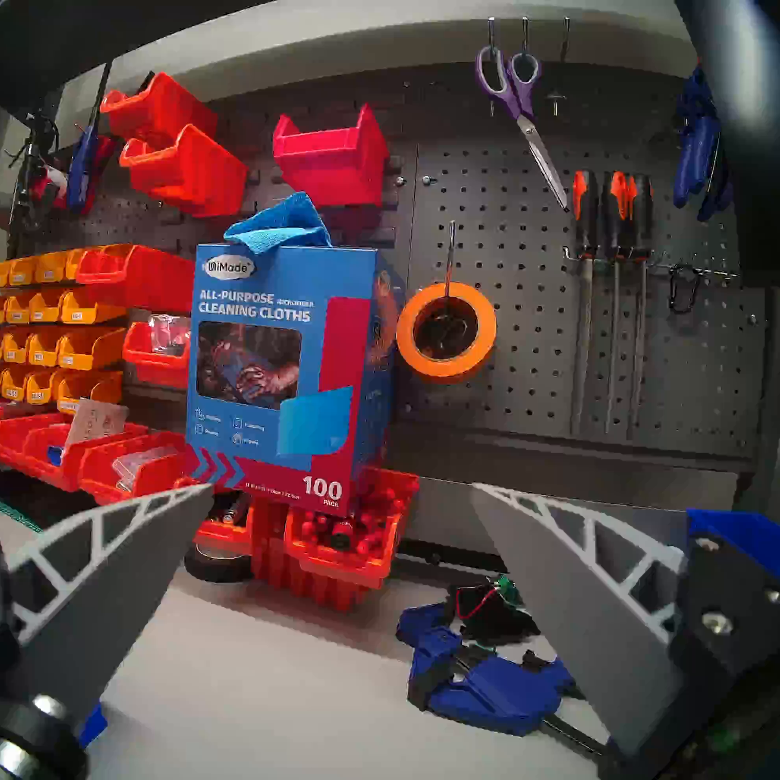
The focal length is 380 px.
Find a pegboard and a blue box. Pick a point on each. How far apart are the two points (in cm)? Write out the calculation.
Pegboard: at (704, 367), depth ~ 38.5 cm
Blue box: at (291, 350), depth ~ 33.9 cm
Difference in the image plane ~ 47.2 cm
Depth difference = 38.5 - 33.9 = 4.6 cm
Straight-line distance = sqrt(difference in the image plane**2 + depth difference**2) = sqrt(47.2**2 + 4.6**2) = 47.4 cm
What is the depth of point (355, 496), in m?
0.36
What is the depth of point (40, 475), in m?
0.49
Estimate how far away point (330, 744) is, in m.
0.25
